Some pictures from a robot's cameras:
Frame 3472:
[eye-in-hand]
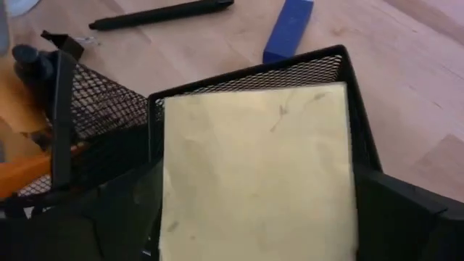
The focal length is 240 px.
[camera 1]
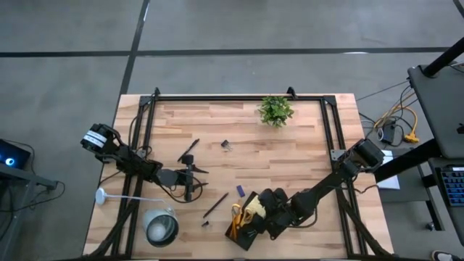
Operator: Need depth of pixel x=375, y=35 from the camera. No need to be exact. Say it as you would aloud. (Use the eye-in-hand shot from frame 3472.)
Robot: fifteen centimetres
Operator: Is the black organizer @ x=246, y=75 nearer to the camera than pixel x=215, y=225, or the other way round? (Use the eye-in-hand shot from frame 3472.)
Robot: pixel x=215, y=225
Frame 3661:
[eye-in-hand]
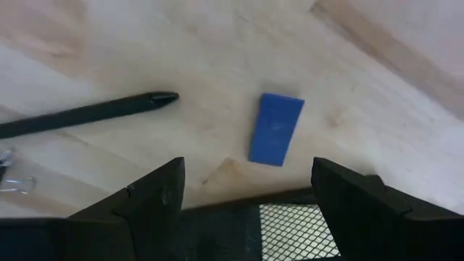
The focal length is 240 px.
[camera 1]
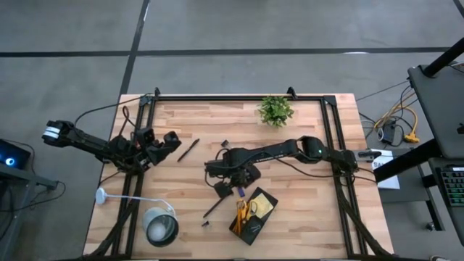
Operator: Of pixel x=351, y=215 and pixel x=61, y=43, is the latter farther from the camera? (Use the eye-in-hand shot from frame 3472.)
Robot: yes
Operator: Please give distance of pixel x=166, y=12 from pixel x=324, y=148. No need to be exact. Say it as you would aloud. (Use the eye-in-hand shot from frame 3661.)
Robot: ten centimetres
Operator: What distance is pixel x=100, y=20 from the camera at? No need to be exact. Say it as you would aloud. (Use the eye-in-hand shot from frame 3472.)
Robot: twenty-two centimetres
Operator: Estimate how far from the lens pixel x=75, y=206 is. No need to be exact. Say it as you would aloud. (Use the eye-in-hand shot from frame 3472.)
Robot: six centimetres
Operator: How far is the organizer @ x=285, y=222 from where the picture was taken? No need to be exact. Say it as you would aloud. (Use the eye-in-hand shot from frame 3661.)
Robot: fifteen centimetres
